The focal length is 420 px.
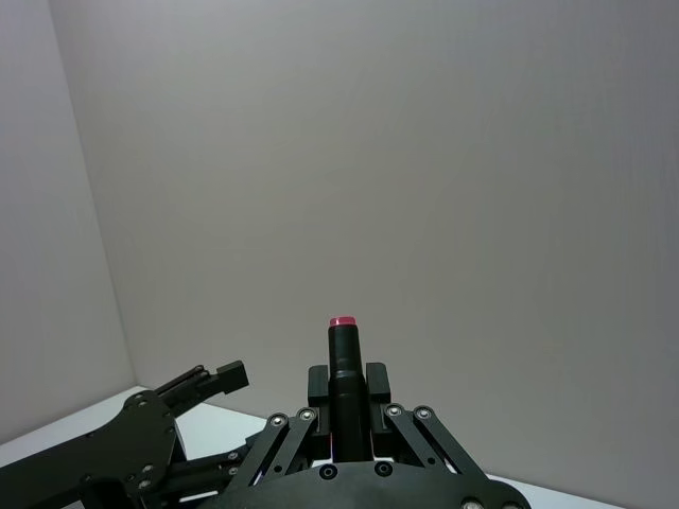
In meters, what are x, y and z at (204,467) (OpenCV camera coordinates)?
(-0.069, 0.112, 0.218)

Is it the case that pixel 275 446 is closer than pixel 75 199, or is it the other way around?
pixel 275 446

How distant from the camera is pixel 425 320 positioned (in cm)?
42.3

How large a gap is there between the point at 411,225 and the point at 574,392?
20.4cm

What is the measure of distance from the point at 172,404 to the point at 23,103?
81.7 centimetres

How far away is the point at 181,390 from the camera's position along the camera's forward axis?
0.923ft

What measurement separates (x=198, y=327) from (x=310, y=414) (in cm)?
61.0

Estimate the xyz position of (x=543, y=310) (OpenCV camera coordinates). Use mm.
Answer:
(176, 47, 352)

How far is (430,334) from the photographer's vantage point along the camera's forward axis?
0.424 metres

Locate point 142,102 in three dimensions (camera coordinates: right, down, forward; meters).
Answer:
(-0.321, -0.254, 0.690)

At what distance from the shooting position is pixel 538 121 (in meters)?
0.328

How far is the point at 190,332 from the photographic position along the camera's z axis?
0.728 m

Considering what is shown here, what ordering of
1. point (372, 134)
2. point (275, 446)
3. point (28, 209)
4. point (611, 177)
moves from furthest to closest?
point (28, 209) > point (372, 134) > point (611, 177) > point (275, 446)

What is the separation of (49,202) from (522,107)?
2.850ft

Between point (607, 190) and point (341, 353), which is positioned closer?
point (341, 353)

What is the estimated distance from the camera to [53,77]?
0.847 metres

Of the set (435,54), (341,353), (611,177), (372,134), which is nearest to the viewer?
(341,353)

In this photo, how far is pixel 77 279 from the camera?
85.3 cm

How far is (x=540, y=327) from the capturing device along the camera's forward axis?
0.356 metres

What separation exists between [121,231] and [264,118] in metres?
0.485

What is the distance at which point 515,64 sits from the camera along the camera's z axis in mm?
330

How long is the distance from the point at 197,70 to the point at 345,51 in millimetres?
257
